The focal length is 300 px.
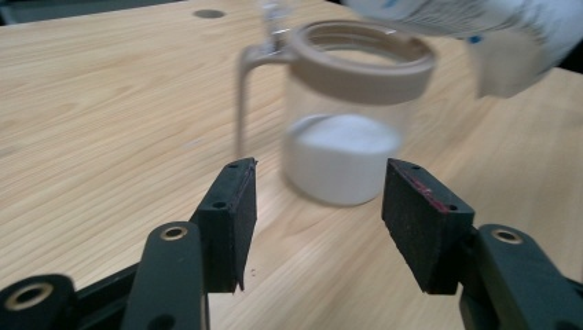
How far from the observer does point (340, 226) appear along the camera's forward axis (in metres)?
0.18

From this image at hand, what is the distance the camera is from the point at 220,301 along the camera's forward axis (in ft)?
0.47

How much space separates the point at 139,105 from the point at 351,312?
23.5 centimetres

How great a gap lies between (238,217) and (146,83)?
265mm

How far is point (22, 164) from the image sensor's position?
197 mm

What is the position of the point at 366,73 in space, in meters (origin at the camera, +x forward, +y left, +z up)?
(0.130, -0.033, 0.040)

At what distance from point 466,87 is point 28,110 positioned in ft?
1.43

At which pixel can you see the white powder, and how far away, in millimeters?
(341,158), 168 millimeters

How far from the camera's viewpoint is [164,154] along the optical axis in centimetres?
21.6

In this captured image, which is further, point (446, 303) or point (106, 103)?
point (106, 103)

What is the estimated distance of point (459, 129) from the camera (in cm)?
27.3

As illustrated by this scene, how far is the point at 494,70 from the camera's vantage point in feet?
0.57

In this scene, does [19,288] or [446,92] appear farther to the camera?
[446,92]

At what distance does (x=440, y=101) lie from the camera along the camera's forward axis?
1.026 ft

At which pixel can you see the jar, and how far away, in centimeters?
[351, 109], 14.8 centimeters

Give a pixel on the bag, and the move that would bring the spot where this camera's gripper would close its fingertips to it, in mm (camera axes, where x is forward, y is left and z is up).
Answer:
(481, 26), offset (25, -78, 71)

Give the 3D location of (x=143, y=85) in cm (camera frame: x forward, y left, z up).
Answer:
(28.6, 14.2, 7.6)

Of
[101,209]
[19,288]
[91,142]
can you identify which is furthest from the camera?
[91,142]

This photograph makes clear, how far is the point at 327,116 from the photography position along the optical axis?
0.511 ft

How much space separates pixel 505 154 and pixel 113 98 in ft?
1.13
